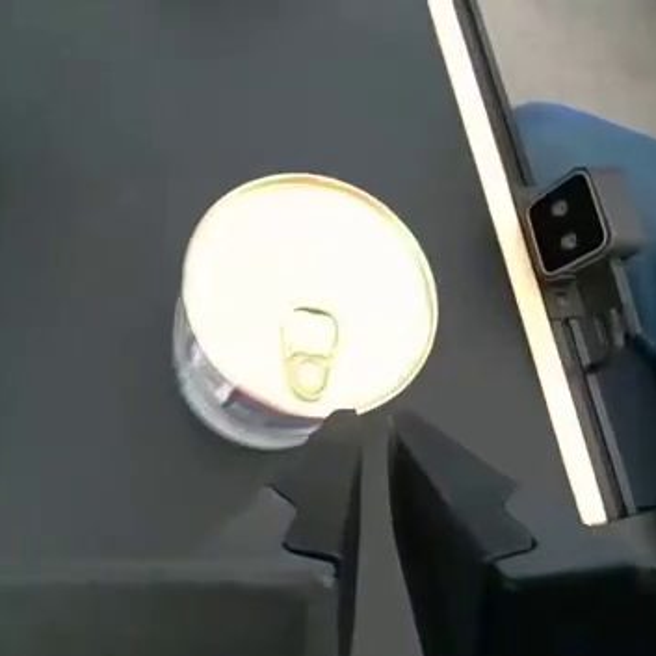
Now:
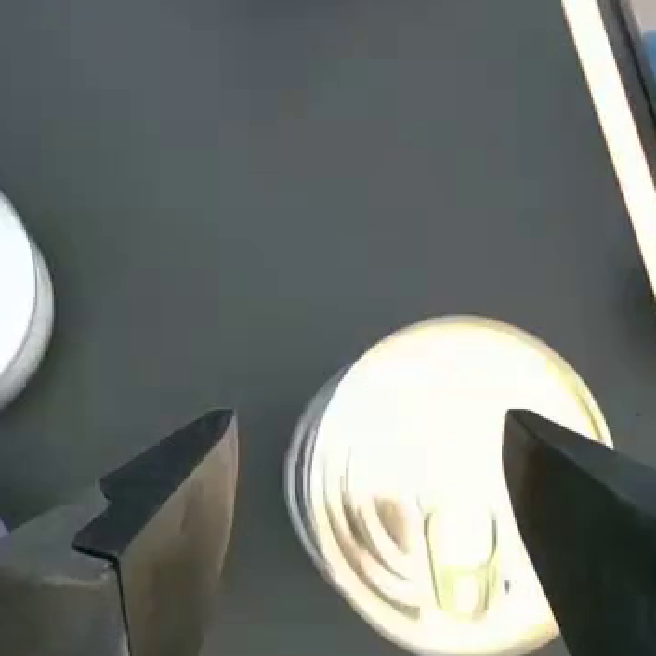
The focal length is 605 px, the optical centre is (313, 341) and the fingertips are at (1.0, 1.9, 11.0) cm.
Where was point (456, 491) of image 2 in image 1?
[310, 296]
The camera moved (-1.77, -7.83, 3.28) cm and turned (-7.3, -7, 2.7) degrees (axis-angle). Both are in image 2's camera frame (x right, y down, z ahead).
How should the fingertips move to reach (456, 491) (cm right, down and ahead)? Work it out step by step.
Match in image 1: (310, 296)
Lens distortion: small
With the camera's turn undone = (310, 296) rotated by (7.3, 7, -2.7) degrees = (381, 215)
Shift in y = 215 - 491 = -276 px
Pixels from centre = 215 - 341 = -126 px
Depth = (focal length * move down - pixels from centre * move ahead) / shift = (605 * (-7.83) - (-126) * 3.28) / (-276) = (-4737.15 - (-413.28)) / (-276) = -4323.87 / (-276) = 15.7 cm
Right of the camera = (x - centre x) * depth / focal length = (456 - 313) * 15.7 / 605 = 3.7 cm
Down from the camera = (y - centre y) * depth / focal length = (491 - 341) * 15.7 / 605 = 3.9 cm
Offset = (right, down, depth) - fingertips = (3.7, 3.9, 15.7) - (1.0, 1.9, 11.0) = (2.7, 2.0, 4.7) cm
Between the fingers? no
